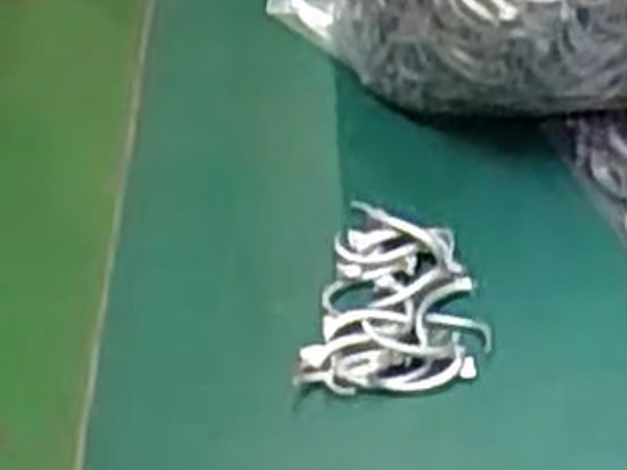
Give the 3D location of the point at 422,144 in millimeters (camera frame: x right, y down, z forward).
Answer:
(36, -30, 448)

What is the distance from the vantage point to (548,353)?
1.298ft

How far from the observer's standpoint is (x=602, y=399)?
1.264ft

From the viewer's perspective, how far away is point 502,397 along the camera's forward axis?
387mm

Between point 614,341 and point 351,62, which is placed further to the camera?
point 351,62

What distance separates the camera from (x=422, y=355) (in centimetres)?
38.7

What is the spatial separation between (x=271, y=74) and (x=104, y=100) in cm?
88.7

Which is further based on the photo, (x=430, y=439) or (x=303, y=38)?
(x=303, y=38)

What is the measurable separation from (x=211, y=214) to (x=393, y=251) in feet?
0.197

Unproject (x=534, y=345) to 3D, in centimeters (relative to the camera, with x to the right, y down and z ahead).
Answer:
(6.4, 3.2, 39.7)

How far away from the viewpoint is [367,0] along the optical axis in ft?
1.434

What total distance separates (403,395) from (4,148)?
101.6 centimetres

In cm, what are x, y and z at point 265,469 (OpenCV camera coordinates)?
(-1.2, 6.2, 37.8)

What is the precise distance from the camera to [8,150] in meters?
1.341

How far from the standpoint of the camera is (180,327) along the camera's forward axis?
1.327ft

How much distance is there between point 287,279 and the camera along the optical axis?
41.1 centimetres

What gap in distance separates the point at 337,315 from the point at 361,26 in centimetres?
10.2

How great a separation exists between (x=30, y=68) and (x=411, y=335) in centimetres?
109.7

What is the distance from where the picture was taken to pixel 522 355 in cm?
39.5

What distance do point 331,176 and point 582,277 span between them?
8.6 cm
